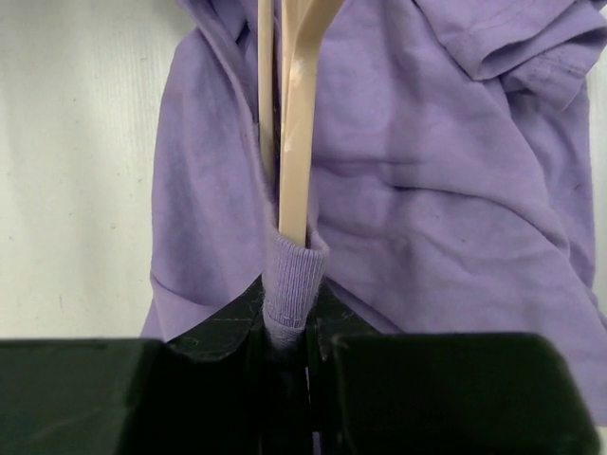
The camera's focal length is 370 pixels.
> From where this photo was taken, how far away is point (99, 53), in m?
Point (99, 53) sits about 0.258 m away.
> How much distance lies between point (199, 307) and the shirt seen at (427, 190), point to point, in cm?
Just about 15.2 cm.
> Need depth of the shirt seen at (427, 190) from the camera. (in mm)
176 mm from the camera.
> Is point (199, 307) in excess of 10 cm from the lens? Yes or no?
yes
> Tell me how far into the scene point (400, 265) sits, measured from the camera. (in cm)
Close to 17.8 cm.
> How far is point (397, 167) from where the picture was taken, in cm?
18.1 cm or so.
